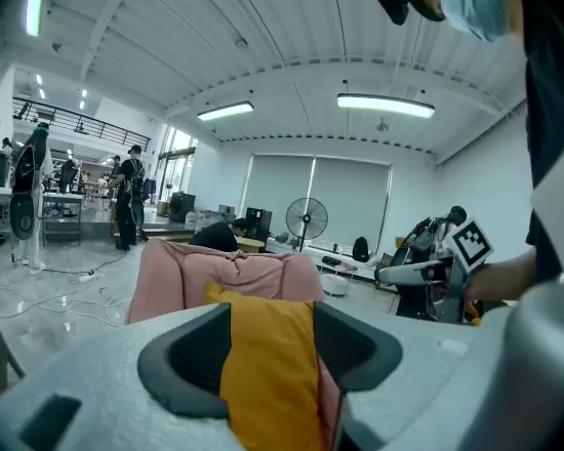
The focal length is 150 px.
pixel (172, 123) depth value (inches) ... 104.6
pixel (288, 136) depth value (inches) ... 138.6
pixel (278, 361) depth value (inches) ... 12.6
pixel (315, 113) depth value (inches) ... 94.8
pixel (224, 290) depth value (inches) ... 18.1
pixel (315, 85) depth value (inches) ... 68.1
